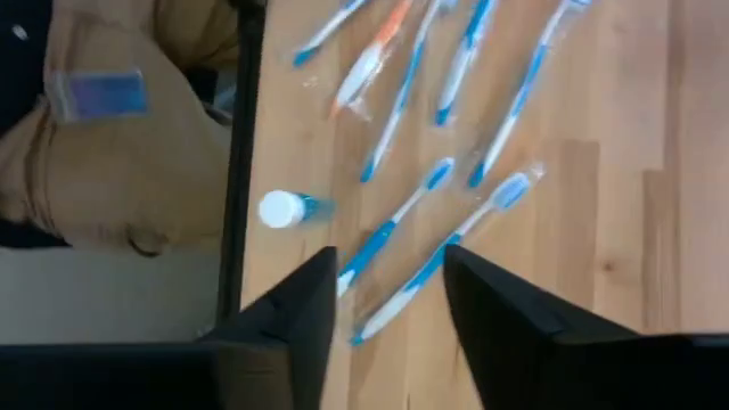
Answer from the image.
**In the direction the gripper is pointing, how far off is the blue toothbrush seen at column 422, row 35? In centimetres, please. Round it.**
23

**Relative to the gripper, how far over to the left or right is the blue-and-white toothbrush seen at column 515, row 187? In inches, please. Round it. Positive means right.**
4

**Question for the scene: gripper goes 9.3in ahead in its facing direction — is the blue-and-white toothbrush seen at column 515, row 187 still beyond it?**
no

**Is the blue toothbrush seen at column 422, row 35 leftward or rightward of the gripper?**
right

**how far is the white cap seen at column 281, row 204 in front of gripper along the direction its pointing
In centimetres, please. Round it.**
11

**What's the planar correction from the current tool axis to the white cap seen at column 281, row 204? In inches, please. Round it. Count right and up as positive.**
-2, -1

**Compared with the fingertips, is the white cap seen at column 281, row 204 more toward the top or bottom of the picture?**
top

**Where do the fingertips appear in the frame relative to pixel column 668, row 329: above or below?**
above

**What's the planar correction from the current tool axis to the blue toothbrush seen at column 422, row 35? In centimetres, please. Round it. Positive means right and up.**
4, 8

